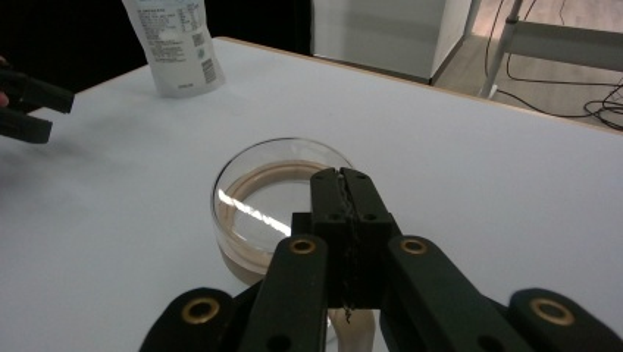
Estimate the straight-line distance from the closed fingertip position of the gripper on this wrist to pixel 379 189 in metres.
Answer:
0.20

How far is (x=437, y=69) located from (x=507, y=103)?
1.331 ft

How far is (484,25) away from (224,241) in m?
2.85

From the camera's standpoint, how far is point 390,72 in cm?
179.1

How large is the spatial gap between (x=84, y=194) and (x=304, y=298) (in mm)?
345

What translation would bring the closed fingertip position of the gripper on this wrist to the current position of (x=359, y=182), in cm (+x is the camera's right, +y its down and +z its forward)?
(0.8, -0.4, -0.4)

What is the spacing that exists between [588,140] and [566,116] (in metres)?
1.55

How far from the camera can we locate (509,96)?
171.4 centimetres

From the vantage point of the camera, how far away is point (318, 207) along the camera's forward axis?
0.286 feet

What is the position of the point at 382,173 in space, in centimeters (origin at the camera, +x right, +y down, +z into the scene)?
(7.3, -0.2, 32.3)

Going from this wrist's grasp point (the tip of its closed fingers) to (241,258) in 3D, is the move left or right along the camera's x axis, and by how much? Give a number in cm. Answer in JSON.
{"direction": "left", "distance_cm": 3.9}

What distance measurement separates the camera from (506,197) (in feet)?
0.96

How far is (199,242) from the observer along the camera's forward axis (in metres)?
0.27

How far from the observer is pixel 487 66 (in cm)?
195.7

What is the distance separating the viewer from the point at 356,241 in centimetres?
8.1

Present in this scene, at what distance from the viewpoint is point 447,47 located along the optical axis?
5.971 ft

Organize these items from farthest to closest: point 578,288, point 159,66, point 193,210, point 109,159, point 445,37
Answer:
point 445,37 → point 159,66 → point 109,159 → point 193,210 → point 578,288

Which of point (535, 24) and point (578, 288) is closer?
point (578, 288)

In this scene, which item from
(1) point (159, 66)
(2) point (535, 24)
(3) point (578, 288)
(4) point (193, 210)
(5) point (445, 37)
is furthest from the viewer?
(5) point (445, 37)

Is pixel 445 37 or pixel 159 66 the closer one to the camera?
pixel 159 66

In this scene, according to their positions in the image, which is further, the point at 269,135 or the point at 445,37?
the point at 445,37

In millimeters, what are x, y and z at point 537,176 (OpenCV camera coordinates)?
(222, 1, 311)

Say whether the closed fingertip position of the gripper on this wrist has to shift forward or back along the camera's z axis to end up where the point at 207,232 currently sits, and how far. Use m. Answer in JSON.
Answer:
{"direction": "forward", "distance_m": 0.164}

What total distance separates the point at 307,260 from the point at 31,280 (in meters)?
0.29

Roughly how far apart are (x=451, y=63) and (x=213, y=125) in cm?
199.4

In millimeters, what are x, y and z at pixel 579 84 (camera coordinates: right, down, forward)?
(1515, -516, 1787)

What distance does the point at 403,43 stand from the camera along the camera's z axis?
1.65m
